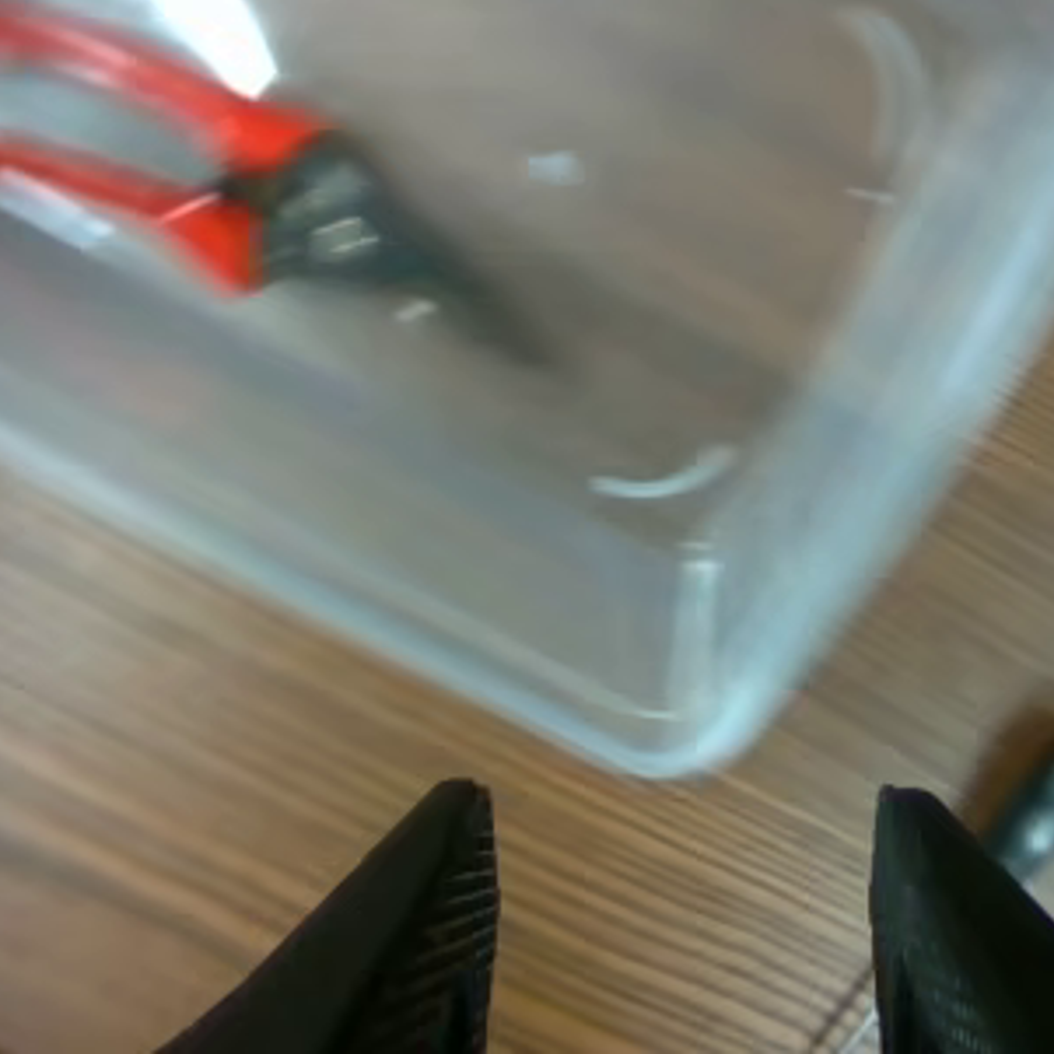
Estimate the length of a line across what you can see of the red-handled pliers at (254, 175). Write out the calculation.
Actual size ≈ 4.9 cm
Edge pixels: (213, 277), (283, 105)
Apparent size = √((283 − 213)² + (277 − 105)²) = 186 px
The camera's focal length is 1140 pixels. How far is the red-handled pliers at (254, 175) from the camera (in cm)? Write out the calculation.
Depth = focal length × actual size ÷ apparent size = 1140 × 4.9 ÷ 186 = 30.0 cm
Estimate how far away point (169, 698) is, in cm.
35.1
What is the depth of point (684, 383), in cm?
31.6
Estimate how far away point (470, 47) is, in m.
0.296
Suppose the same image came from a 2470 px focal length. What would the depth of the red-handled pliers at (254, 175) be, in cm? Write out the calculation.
Depth = focal length × actual size ÷ apparent size = 2470 × 4.9 ÷ 186 = 65.1 cm
